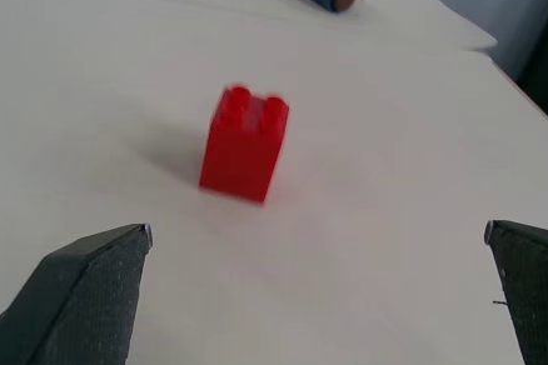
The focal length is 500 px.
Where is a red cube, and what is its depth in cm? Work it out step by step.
Pixel: (243, 144)
Opposite edges: (230, 195), (257, 95)
Apparent size = √((257 − 230)² + (195 − 95)²) = 104 px
Physical size ≈ 4.7 cm
Depth = focal length × physical size / apparent size = 500 × 4.7 / 104 = 22.6 cm
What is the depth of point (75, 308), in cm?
6.8
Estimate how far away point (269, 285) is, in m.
0.189
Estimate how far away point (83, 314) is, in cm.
7.1
